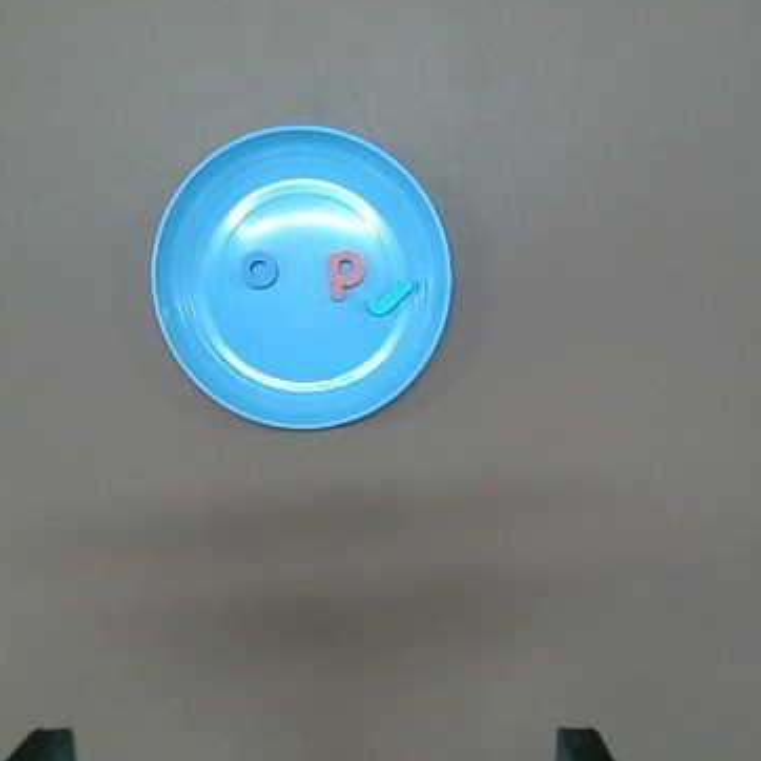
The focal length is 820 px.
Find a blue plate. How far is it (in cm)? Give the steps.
Pixel: (301, 249)
Endpoints: (301, 127), (301, 427)
Span in pixels = 427 - 127 = 300 px
Actual span ~ 19.8 cm
Depth = focal length * actual span / span in pixels = 820 * 19.8 / 300 = 54.1 cm
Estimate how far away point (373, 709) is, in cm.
62.4
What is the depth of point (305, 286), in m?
0.558
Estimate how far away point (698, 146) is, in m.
0.556
